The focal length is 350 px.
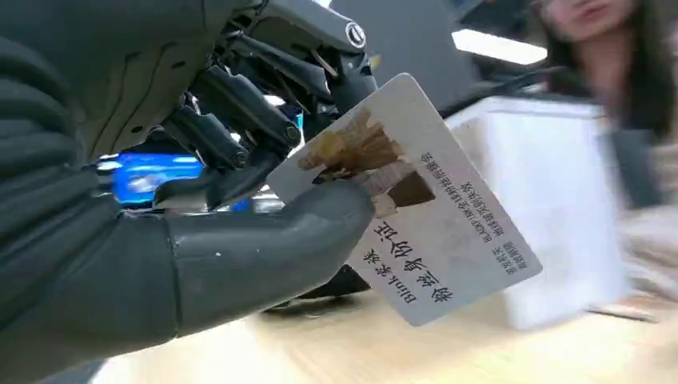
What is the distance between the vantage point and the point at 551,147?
41.9cm

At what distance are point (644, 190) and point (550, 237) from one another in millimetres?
106

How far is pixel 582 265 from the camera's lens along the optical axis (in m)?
0.413

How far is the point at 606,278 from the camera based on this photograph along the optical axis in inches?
16.71

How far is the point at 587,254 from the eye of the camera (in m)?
0.419

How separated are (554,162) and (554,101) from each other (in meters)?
0.074

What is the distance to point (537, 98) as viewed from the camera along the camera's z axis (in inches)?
15.74

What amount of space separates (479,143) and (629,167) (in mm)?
143

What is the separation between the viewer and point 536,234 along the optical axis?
39.5 centimetres

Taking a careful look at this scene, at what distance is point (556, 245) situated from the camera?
404mm

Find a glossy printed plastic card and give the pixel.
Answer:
(447,240)

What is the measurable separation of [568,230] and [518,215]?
79mm

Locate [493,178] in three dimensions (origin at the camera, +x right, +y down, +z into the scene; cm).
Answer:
(16.6, -2.3, 39.0)

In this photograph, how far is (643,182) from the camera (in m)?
0.322

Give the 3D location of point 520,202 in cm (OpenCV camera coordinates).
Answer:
(19.9, 0.4, 39.4)
